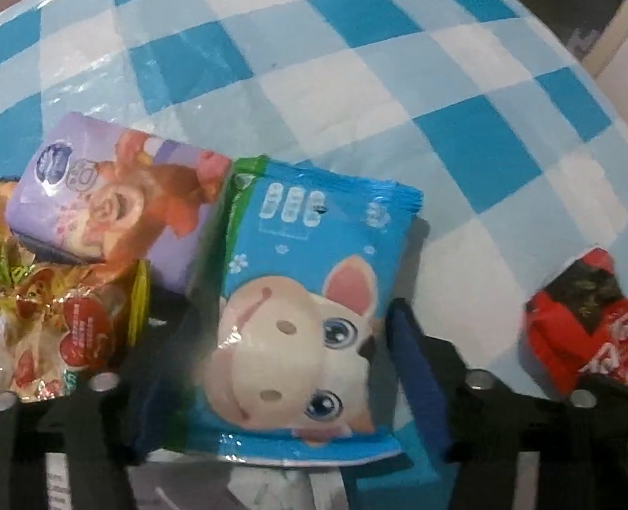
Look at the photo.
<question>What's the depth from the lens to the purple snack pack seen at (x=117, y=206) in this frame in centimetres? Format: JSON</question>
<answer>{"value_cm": 10.4}</answer>
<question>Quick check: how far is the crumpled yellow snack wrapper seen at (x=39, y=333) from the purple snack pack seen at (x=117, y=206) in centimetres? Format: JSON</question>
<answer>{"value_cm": 4.7}</answer>
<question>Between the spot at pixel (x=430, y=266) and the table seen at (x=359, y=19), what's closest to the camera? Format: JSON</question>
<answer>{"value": "spot at pixel (x=430, y=266)"}</answer>
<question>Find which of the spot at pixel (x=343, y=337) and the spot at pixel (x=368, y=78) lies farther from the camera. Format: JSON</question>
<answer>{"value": "spot at pixel (x=368, y=78)"}</answer>
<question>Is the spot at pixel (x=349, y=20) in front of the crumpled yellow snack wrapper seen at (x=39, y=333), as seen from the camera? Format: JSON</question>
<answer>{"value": false}</answer>
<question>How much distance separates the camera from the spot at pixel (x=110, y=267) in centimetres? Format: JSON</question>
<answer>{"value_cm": 9.5}</answer>
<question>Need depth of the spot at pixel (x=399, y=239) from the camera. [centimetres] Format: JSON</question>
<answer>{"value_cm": 12.3}</answer>
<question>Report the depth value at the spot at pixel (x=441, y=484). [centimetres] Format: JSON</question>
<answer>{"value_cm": 11.9}</answer>
